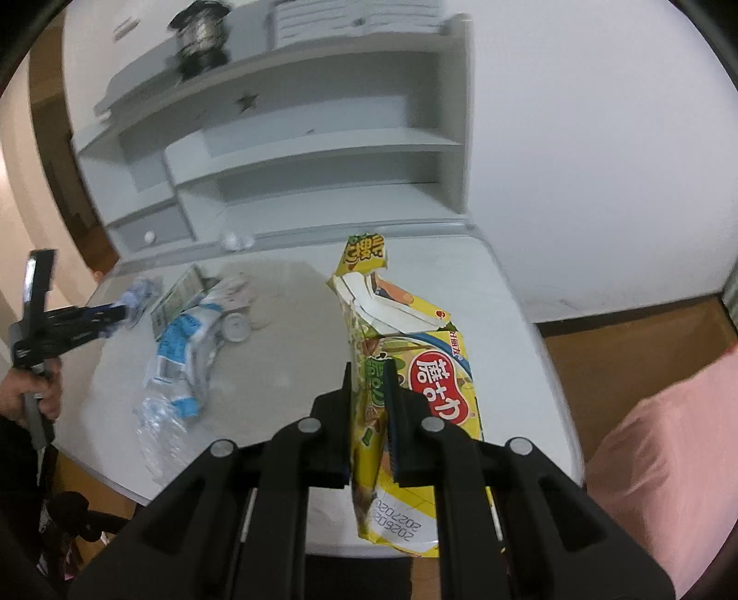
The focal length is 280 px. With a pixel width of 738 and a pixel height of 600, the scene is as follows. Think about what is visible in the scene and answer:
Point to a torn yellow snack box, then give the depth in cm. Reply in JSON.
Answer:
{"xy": [443, 383], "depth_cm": 11.9}

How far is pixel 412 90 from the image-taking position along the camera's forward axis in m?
0.406

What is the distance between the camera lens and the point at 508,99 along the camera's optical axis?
0.415 metres

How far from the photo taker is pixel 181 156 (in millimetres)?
377

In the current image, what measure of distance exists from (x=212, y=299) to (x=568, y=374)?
1.110 meters

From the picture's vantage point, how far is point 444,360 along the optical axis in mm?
126

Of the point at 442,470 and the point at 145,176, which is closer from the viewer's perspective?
the point at 442,470

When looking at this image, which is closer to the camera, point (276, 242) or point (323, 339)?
point (323, 339)

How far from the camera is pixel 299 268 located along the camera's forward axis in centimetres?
36.8

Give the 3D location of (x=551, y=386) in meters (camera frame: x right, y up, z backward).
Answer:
(0.168, -0.078, -0.217)

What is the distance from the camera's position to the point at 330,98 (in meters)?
0.417

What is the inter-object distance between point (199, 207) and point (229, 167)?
0.458 feet

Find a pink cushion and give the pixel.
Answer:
(669, 462)

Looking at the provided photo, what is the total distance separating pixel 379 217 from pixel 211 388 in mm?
350

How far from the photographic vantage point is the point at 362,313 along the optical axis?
0.459ft

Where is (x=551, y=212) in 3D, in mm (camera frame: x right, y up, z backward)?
(478, 238, -613)

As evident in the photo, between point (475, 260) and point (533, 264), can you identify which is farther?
point (533, 264)

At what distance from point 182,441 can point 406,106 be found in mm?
596

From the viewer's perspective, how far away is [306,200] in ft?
1.701

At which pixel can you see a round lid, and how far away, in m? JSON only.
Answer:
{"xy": [237, 327], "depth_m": 0.298}
